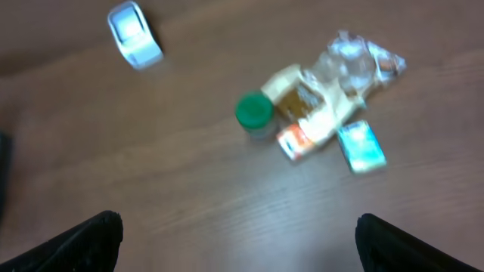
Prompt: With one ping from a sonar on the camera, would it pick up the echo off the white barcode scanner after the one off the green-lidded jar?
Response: Yes.

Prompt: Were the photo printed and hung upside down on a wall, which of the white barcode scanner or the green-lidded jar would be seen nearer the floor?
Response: The white barcode scanner.

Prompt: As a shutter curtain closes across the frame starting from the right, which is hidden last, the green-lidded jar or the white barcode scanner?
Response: The white barcode scanner.

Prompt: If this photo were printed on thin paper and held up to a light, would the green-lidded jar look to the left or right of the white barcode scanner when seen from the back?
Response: Left.

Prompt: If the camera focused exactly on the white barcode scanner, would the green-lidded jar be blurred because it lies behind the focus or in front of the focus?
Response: In front of the focus.

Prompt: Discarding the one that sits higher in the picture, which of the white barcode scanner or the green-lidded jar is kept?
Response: The green-lidded jar.

